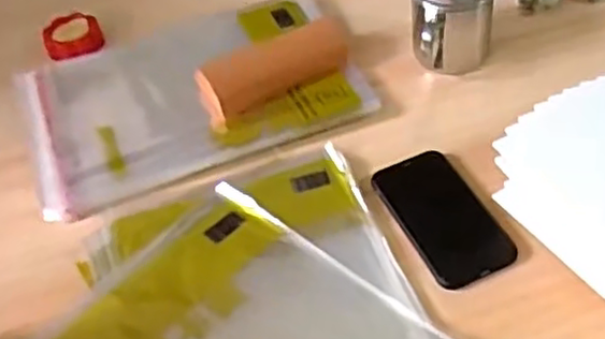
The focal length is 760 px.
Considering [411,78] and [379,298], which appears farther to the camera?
[411,78]

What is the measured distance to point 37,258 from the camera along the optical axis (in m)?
0.749

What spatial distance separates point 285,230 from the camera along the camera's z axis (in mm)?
683

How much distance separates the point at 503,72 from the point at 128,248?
431 millimetres

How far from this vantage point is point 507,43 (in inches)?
32.98

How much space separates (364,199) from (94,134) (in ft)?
0.960

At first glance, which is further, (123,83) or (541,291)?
(123,83)

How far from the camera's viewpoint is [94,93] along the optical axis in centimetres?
84.3

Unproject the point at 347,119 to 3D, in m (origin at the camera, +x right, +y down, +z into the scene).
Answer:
(0.046, -0.050, 0.768)

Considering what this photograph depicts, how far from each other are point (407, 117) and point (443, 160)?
78 mm

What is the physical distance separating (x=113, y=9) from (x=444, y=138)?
0.453 meters

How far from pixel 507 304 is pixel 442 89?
28.1 cm

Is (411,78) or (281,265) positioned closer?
(281,265)

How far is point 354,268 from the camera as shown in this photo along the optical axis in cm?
64.9

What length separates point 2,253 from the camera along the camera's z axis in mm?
740

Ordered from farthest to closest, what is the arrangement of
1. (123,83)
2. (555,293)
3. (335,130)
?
1. (123,83)
2. (335,130)
3. (555,293)

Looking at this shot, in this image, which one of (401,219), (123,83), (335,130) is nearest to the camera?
(401,219)

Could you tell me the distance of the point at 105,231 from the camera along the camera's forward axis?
0.709m

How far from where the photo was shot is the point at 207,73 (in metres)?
0.779

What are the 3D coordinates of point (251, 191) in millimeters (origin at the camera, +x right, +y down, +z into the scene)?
(-46, 21, 718)

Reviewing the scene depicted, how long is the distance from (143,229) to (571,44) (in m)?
0.500

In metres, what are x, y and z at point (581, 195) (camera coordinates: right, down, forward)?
(0.237, 0.022, 0.627)

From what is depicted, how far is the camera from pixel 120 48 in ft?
2.953
